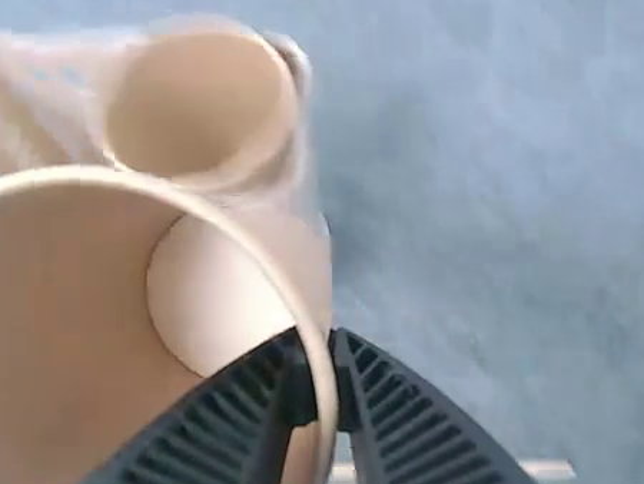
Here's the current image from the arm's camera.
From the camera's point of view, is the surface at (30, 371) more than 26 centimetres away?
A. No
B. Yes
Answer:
A
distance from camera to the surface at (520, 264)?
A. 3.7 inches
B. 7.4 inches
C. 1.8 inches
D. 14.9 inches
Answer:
D
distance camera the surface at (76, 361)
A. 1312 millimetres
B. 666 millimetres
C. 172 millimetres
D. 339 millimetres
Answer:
C
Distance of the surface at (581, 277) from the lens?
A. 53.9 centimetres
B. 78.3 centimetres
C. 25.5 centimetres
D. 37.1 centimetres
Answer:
D
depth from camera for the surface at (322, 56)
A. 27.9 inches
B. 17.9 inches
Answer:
B
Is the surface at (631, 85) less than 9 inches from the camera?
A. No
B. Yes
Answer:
A
